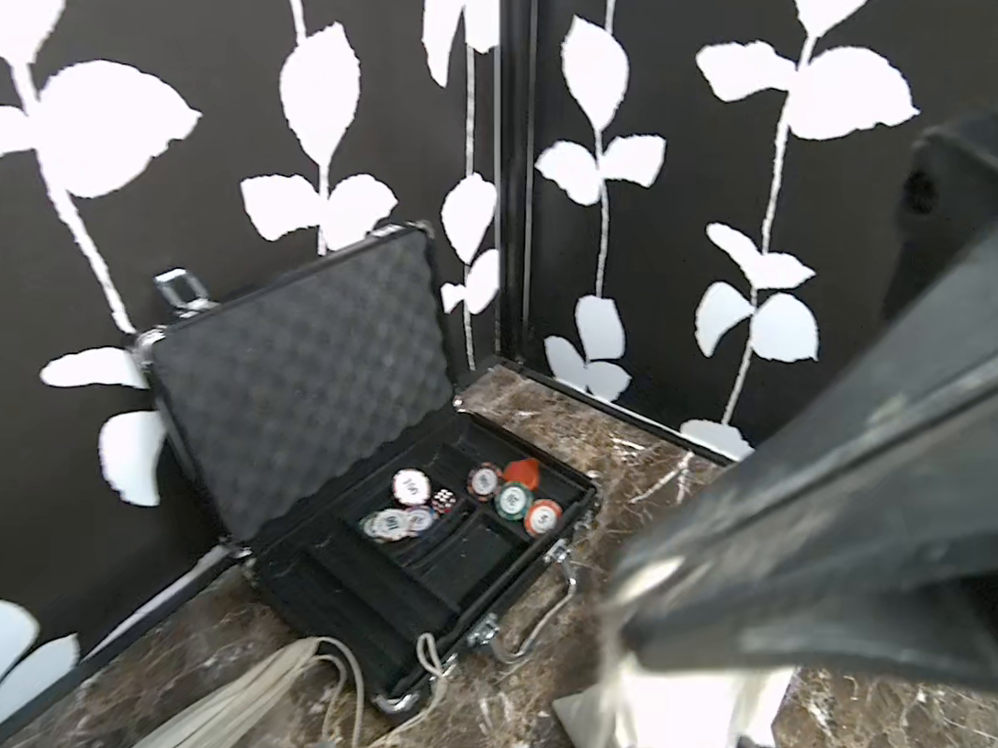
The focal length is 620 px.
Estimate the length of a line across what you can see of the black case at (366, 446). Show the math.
Real size ≈ 34.3 cm
Endpoints: (263, 287), (491, 640)
Apparent size = √((491 − 263)² + (640 − 287)²) = 420 px
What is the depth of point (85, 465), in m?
0.49
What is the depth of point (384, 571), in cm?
58.4
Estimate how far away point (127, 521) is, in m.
0.54
